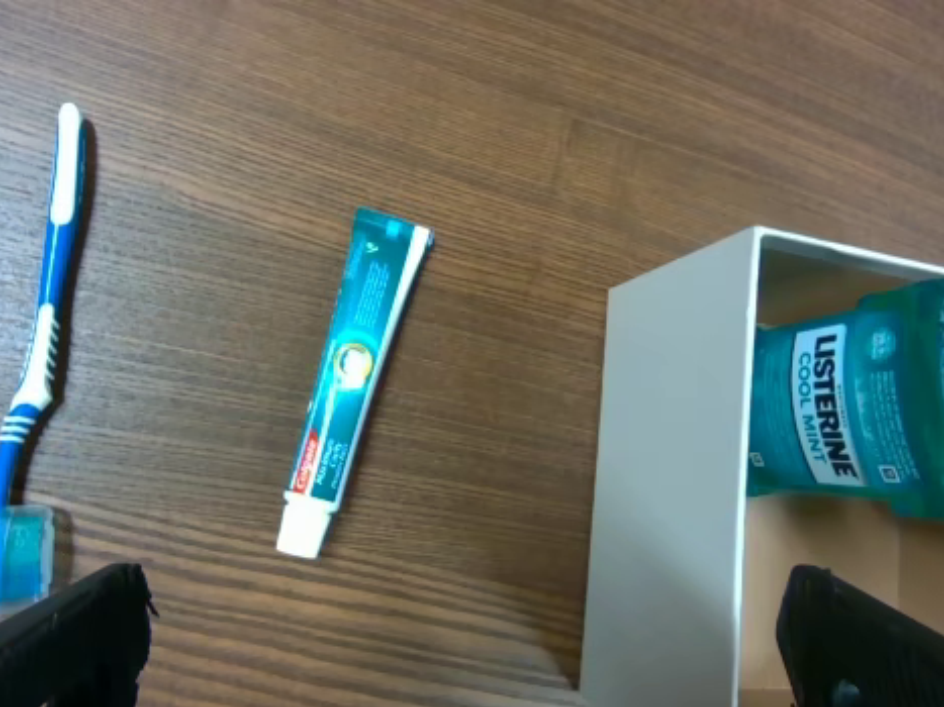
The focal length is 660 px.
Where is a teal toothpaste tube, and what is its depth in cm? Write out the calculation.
Position in the image: (389, 241)
Edges: (311, 555), (396, 218)
Apparent size = sqrt((396 - 311)**2 + (555 - 218)**2) = 348 px
True size ~ 14.1 cm
Distance from the camera = focal length * true size / apparent size = 660 * 14.1 / 348 = 26.7 cm
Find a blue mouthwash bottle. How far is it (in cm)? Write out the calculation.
Position in the image: (874, 425)
Edges: (886, 500), (896, 290)
Apparent size = sqrt((896 - 886)**2 + (500 - 290)**2) = 210 px
True size ~ 6.9 cm
Distance from the camera = focal length * true size / apparent size = 660 * 6.9 / 210 = 21.7 cm
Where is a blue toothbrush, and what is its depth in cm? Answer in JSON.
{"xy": [15, 528], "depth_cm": 22.3}
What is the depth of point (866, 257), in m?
0.227
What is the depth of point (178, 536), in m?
0.249
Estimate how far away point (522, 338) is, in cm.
29.8
